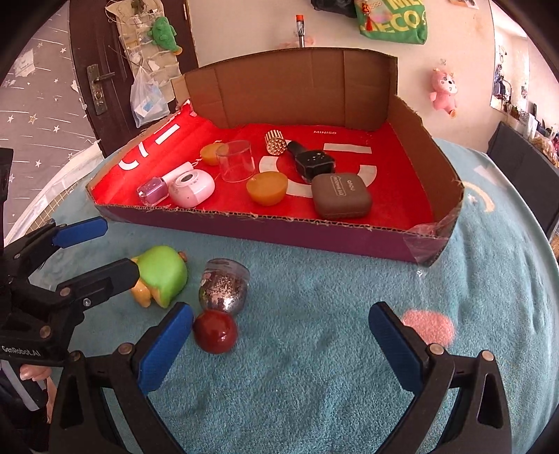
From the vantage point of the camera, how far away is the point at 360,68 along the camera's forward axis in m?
0.22

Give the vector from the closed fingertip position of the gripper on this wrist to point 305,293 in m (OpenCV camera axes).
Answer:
(0.015, -0.003, 0.007)

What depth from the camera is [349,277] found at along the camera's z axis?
0.14m

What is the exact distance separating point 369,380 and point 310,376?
3.4 centimetres

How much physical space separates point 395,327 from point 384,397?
1.97 inches

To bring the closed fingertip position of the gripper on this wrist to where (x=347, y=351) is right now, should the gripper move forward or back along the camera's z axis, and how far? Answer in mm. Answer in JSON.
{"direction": "back", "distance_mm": 22}

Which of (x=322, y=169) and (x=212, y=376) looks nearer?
(x=212, y=376)

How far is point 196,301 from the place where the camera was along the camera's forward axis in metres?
0.14

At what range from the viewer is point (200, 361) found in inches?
4.36

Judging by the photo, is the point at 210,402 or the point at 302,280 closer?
the point at 210,402

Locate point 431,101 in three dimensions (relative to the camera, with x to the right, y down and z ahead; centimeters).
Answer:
(75.5, -70.8, 69.1)

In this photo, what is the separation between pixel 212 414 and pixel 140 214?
177mm

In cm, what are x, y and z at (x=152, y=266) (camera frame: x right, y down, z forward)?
(-8.6, 1.6, 12.5)

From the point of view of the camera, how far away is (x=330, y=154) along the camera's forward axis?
252mm

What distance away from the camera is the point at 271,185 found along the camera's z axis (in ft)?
0.60

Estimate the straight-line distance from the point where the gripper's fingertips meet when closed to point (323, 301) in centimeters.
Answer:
2.6

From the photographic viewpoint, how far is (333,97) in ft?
0.88

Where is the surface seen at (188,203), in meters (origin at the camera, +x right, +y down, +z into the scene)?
(-0.088, -0.037, 0.191)

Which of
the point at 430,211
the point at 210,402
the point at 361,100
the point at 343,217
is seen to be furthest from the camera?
the point at 361,100

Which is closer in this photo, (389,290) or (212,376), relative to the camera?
(212,376)

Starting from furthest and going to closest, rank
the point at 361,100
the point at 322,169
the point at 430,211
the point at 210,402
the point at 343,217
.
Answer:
1. the point at 361,100
2. the point at 322,169
3. the point at 343,217
4. the point at 430,211
5. the point at 210,402

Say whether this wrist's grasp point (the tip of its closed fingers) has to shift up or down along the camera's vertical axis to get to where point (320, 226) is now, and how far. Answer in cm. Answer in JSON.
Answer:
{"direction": "up", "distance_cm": 4.5}

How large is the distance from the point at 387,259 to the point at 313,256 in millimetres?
56

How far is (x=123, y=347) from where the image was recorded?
2.38 inches

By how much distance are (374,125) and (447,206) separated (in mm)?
249

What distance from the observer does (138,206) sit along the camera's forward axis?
0.15 metres

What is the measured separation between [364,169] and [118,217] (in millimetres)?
290
